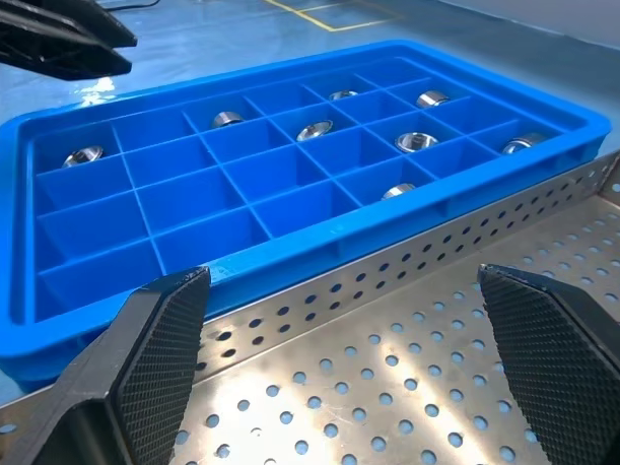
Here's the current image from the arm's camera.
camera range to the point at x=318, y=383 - 205 millimeters
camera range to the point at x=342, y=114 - 340 millimeters
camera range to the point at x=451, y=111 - 346 millimeters
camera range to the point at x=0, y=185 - 232 millimeters
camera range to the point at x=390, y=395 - 202 millimeters
